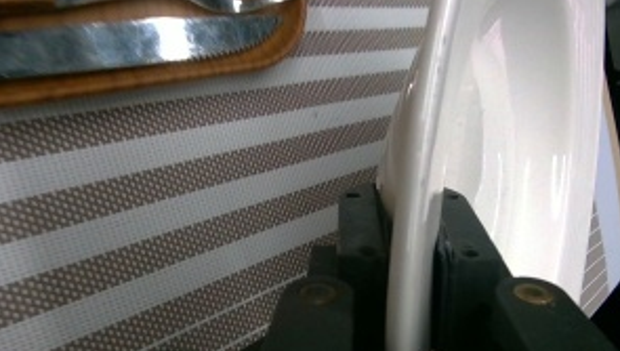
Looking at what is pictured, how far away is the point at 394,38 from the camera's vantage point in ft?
0.800

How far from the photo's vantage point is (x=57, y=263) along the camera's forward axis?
0.476 ft

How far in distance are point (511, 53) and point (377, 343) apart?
12.7 cm

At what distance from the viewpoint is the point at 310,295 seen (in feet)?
0.230

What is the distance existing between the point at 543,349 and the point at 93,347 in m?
0.137

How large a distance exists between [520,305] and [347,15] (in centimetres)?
18.9

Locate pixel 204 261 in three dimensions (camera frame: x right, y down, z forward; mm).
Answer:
(-38, 32, 170)

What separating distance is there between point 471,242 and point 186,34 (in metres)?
0.133

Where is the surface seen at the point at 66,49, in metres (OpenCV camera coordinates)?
(-0.073, -0.038, 0.147)

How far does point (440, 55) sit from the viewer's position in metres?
0.071

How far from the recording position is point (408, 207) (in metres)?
0.072

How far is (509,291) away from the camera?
0.223 ft

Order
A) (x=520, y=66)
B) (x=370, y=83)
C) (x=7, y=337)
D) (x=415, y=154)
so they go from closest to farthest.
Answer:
(x=415, y=154) < (x=7, y=337) < (x=520, y=66) < (x=370, y=83)

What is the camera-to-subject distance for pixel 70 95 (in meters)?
0.141

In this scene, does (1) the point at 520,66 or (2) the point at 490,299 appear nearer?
(2) the point at 490,299

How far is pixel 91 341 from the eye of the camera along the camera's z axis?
14.7 centimetres

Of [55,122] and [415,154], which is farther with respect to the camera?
[55,122]

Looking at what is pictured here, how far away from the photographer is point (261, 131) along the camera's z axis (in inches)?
7.54

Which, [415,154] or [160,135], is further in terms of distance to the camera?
[160,135]

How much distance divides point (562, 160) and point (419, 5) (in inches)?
5.37

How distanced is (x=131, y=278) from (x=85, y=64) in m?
0.069

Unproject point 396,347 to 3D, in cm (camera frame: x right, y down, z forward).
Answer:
(1.3, 2.7, 6.9)

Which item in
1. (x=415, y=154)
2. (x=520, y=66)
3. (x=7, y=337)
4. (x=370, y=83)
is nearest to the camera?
(x=415, y=154)
